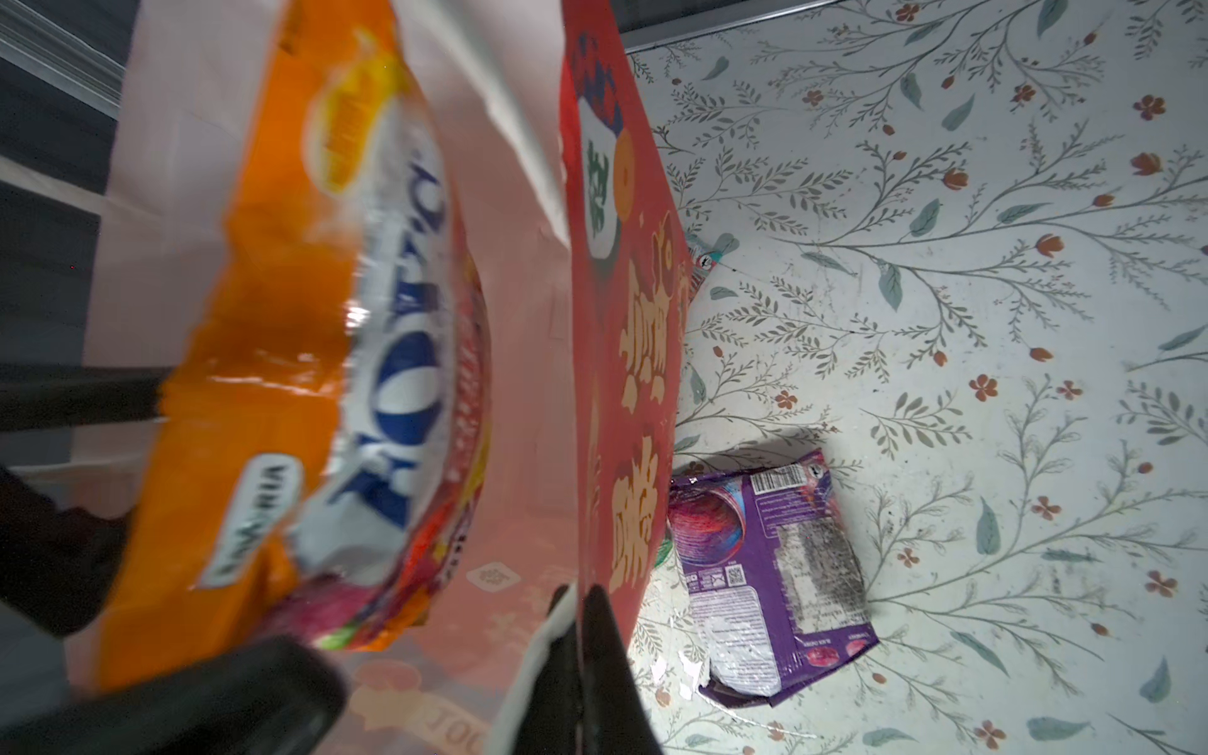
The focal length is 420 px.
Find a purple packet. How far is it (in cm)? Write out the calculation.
Pixel: (766, 563)
Endpoints: (689, 598), (859, 565)
Apparent size = √((859 - 689)² + (598 - 565)²) = 173 px
Actual size ≈ 11.4 cm
Depth = focal length · actual size / apparent size = 420 · 11.4 / 173 = 27.7 cm
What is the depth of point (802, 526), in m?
0.285
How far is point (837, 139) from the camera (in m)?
0.358
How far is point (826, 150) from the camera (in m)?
0.359
